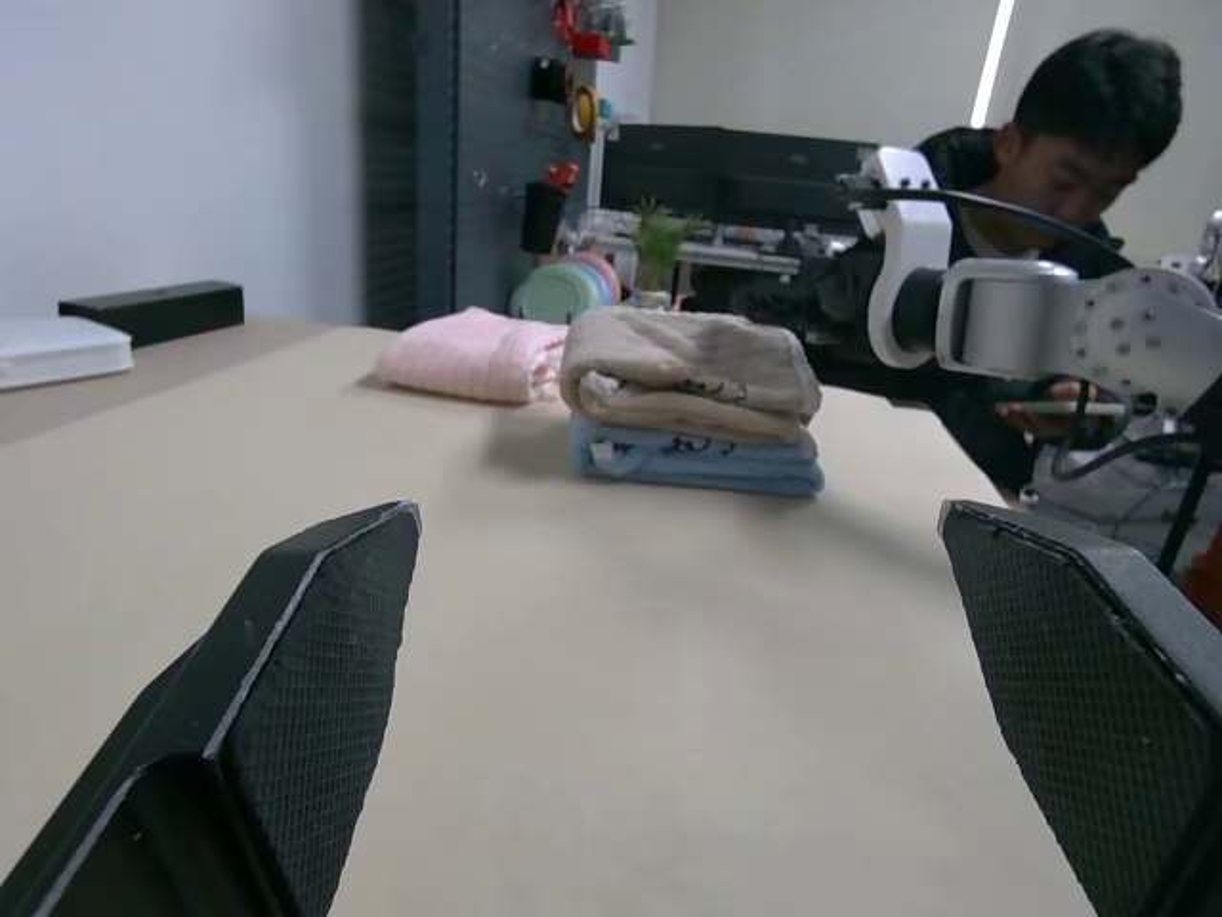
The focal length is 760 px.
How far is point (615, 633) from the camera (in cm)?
29.9
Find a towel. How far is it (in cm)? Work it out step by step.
Position in the image: (722, 377)
Edge pixels: (567, 357), (818, 389)
Apparent span = √((818 - 567)² + (389 - 357)²) = 253 px
Real span ≈ 15.2 cm
Distance from the camera = focal length × real span / apparent span = 760 × 15.2 / 253 = 45.7 cm
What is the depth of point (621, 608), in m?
0.317
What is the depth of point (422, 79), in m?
1.027
